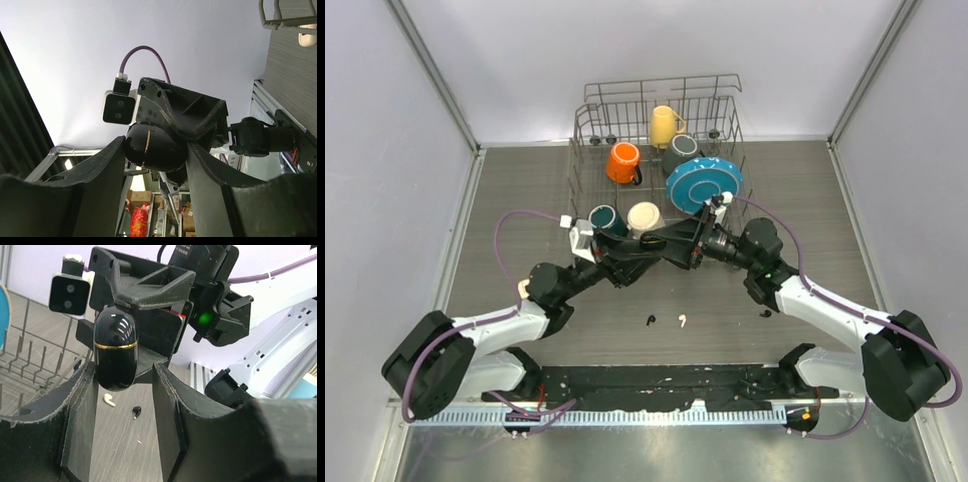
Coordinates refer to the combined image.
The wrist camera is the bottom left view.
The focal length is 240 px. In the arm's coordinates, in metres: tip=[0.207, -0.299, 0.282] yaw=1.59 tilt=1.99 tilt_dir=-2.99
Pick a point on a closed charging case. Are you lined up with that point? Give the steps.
Closed charging case: at (114, 343)
Spot straight below the gripper: (125, 367)
Error right in the image ≈ -0.013 m
Error up in the image ≈ -0.025 m (as if seen from straight overhead; perspective puts the point's pixel above the landing spot)
Image right, in the arm's axes = (cos(yaw), sin(yaw)) = (cos(1.59), sin(1.59)) = (-0.019, 1.000)
Image up, in the arm's axes = (-sin(yaw), cos(yaw)) = (-1.000, -0.019)
Move = error right × image right + error up × image up = -0.013 × (-0.019, 1.000) + (-0.025) × (-1.000, -0.019) = (0.025, -0.013) m
Target = tip + move = (0.207, -0.299) + (0.025, -0.013) = (0.232, -0.312) m
Distance to move = √(0.025² + (-0.013)²) = 0.028 m
Lined up (within 0.02 m)? 0.028 ≥ 0.02, so no
